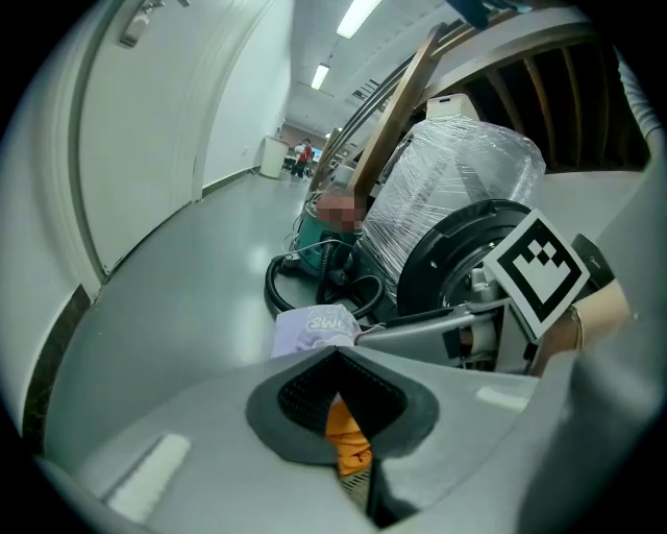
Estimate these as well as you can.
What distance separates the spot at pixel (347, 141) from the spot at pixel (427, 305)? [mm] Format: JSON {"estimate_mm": 2373}
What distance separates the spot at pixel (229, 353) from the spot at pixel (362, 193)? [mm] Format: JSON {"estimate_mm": 1253}
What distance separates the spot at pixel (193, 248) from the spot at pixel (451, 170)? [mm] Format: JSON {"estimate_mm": 1194}
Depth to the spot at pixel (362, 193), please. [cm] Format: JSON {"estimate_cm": 114.5}
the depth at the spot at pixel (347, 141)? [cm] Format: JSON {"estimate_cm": 181.7}
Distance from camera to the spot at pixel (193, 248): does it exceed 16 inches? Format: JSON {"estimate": true}
